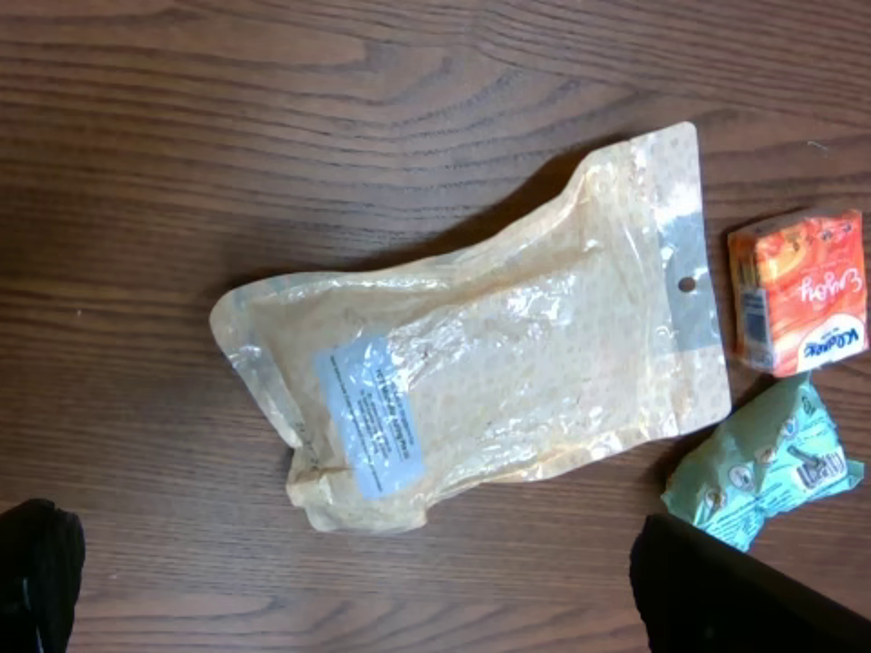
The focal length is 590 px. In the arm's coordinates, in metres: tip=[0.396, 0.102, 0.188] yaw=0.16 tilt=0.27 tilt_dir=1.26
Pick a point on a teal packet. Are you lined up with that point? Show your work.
Teal packet: at (770, 463)
Going straight down, the gripper lands at: (300, 326)
Gap right in the image ≈ 0.236 m
Gap up in the image ≈ -0.074 m
Image right, in the arm's axes = (cos(yaw), sin(yaw)) = (cos(0.16), sin(0.16)) = (0.987, 0.159)
Image up, in the arm's axes = (-sin(yaw), cos(yaw)) = (-0.159, 0.987)
Move = gap right × image right + gap up × image up = 0.236 × (0.987, 0.159) + (-0.074) × (-0.159, 0.987) = (0.245, -0.036) m
Goal = tip + move = (0.396, 0.102) + (0.245, -0.036) = (0.641, 0.066) m
Length of the move = √(0.245² + (-0.036)²) = 0.248 m
Lined up (within 0.02 m)? 0.248 ≥ 0.02, so no
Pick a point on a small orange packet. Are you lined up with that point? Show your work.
Small orange packet: at (797, 253)
Going straight down, the gripper lands at: (300, 326)
Gap right in the image ≈ 0.236 m
Gap up in the image ≈ 0.032 m
Image right, in the arm's axes = (cos(yaw), sin(yaw)) = (cos(0.16), sin(0.16)) = (0.987, 0.159)
Image up, in the arm's axes = (-sin(yaw), cos(yaw)) = (-0.159, 0.987)
Move = gap right × image right + gap up × image up = 0.236 × (0.987, 0.159) + 0.032 × (-0.159, 0.987) = (0.228, 0.069) m
Goal = tip + move = (0.396, 0.102) + (0.228, 0.069) = (0.624, 0.171) m
Length of the move = √(0.228² + 0.069²) = 0.238 m
Lined up (within 0.02 m)? 0.238 ≥ 0.02, so no
